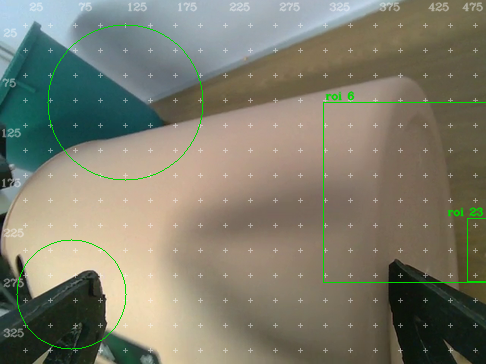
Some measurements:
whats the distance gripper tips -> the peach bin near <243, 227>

0.9 inches

